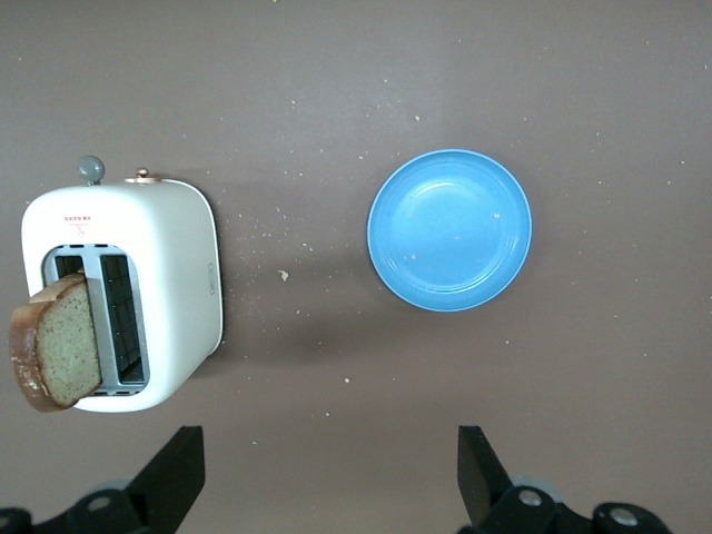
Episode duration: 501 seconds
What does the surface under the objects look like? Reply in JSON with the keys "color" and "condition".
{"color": "grayish brown", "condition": "plain, with scattered crumbs"}
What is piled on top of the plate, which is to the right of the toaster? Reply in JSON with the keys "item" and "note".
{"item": null, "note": "No food is piled on the plate; it is empty apart from a few crumbs or specks."}
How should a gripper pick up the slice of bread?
Gently, without squashing it
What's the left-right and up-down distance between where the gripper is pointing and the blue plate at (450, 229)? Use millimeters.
Right by 122mm / up by 81mm.
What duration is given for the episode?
501 seconds
